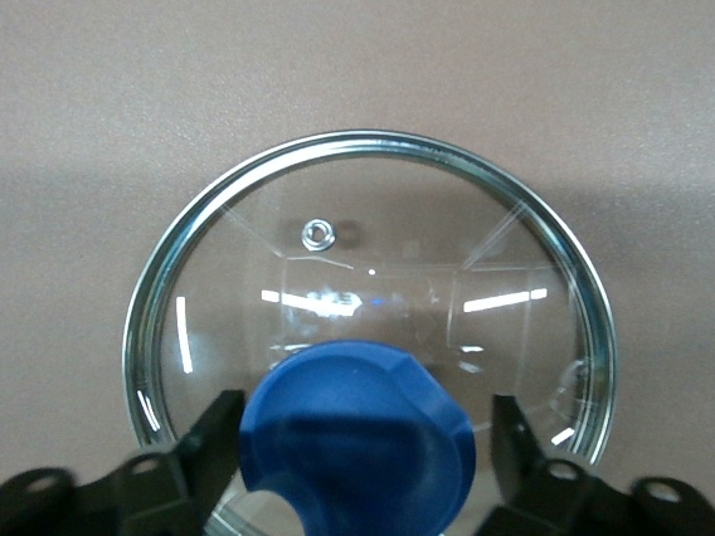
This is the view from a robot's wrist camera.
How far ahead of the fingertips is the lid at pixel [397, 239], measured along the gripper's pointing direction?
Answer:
15 mm
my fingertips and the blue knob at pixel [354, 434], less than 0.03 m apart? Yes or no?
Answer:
No
